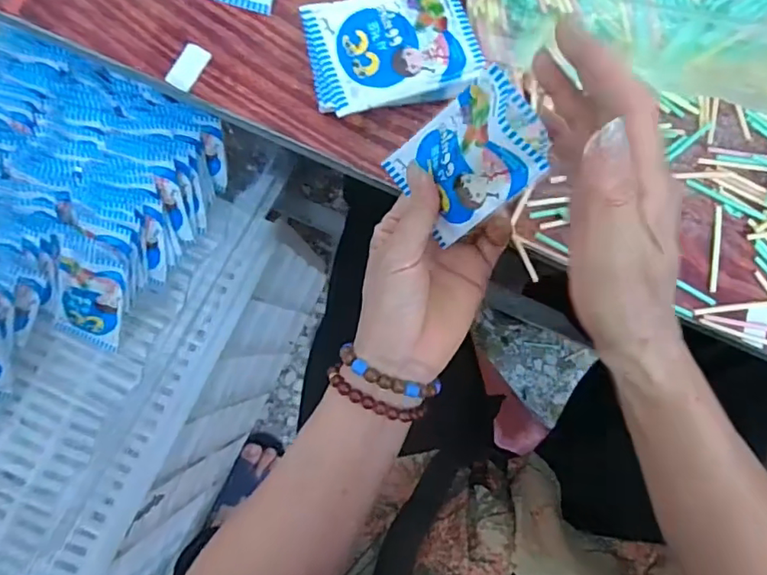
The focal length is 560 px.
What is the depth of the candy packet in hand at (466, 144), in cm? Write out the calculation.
Opposite edges: (405, 193), (528, 102)
True size ≈ 8.5 cm
Size in the image = √((528 − 405)² + (193 − 102)²) = 153 px
Distance = focal length × true size ÷ size in the image = 560 × 8.5 ÷ 153 = 31.1 cm
